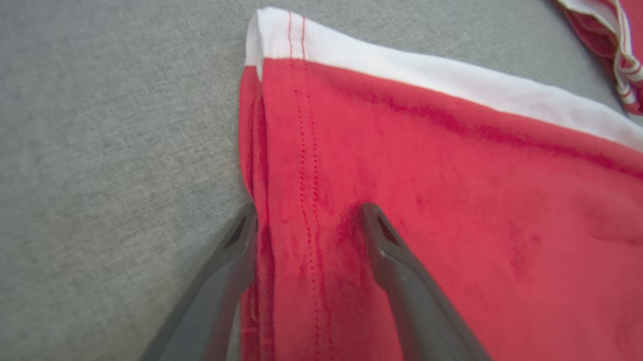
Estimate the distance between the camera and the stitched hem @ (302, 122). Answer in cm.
10.5 centimeters.

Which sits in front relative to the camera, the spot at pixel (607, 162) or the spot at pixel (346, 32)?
The spot at pixel (346, 32).

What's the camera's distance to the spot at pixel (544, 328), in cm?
11.7 centimeters.

